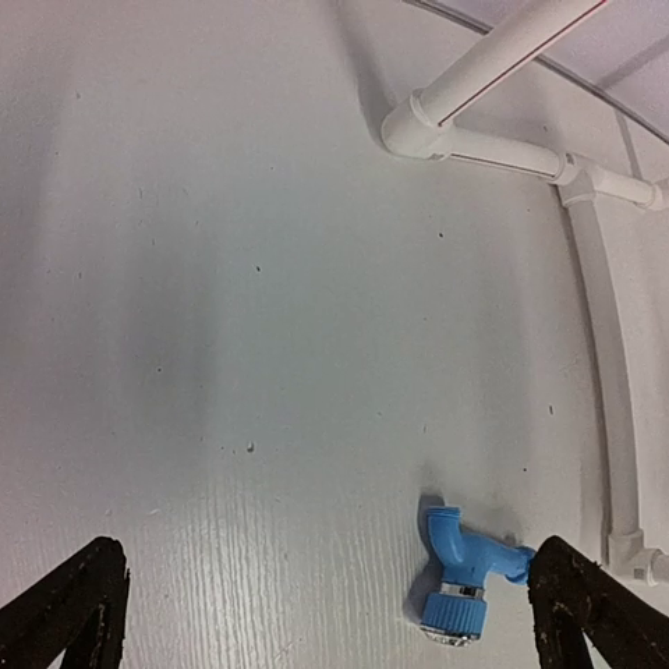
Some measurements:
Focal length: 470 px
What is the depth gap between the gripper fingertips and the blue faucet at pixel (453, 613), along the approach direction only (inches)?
around 3.0 inches
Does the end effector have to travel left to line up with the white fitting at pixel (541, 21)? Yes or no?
no
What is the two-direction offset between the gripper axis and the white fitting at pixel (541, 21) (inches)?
right by 3.9 inches, up by 5.5 inches
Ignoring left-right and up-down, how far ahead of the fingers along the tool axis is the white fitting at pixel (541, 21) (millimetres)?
around 162 millimetres
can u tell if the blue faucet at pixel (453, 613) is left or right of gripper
right
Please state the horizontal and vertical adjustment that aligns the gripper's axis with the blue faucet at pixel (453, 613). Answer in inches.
right by 2.7 inches, down by 6.4 inches
